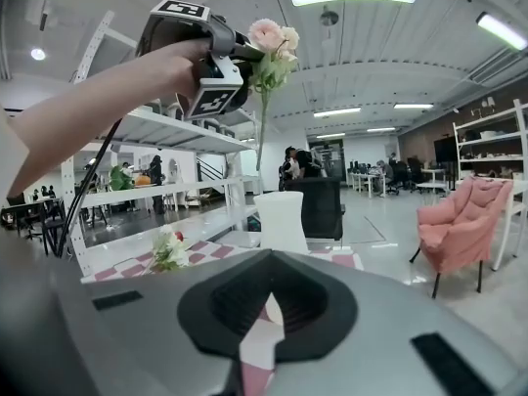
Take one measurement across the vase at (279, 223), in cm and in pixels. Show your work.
True size: about 6.0 cm
Opposite edges: (262, 225), (301, 221)
Size in the image = sqrt((301 - 262)^2 + (225 - 221)^2) = 39 px
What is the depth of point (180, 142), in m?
1.29
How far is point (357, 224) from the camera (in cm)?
240.8
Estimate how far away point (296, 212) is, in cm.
21.2
